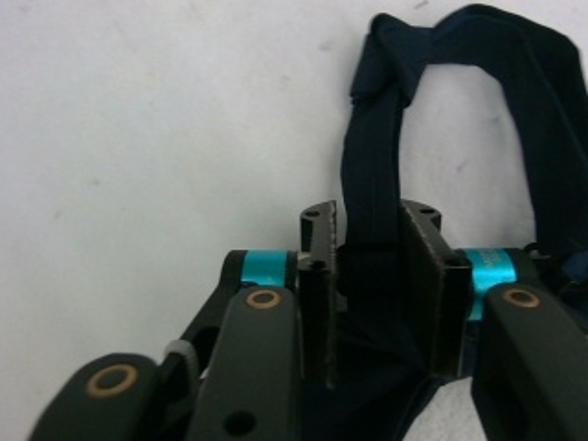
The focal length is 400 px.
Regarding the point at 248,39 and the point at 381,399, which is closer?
the point at 381,399

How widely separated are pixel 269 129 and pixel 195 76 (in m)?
0.03

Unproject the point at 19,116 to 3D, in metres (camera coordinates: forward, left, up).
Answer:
(0.128, 0.084, 0.032)

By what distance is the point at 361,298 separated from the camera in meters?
0.09

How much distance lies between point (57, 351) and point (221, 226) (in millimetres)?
59

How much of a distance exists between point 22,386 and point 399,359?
0.11 m

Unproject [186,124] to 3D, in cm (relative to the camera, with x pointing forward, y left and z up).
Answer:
(12.4, 3.2, 2.9)

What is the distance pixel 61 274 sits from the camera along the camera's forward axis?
12.3 centimetres

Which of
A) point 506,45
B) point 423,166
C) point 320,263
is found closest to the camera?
point 320,263

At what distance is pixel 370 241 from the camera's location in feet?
0.31

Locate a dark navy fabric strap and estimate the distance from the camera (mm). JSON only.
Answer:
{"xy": [546, 125], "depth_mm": 89}

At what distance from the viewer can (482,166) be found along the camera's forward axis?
0.384 feet

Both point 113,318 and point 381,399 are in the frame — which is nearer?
point 381,399

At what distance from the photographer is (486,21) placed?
93 millimetres

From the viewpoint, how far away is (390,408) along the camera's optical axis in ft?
0.29

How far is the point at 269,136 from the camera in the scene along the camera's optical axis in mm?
122

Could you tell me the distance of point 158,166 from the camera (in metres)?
0.12

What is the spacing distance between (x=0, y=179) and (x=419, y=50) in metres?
0.13
